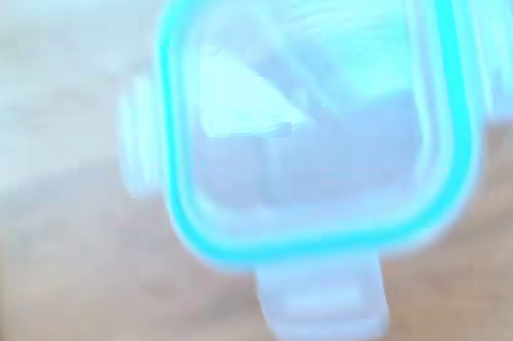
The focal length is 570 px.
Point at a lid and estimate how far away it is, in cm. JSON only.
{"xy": [313, 128], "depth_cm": 28.7}
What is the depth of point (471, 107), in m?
0.260
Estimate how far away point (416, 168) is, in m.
0.264
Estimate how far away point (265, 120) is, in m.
0.298
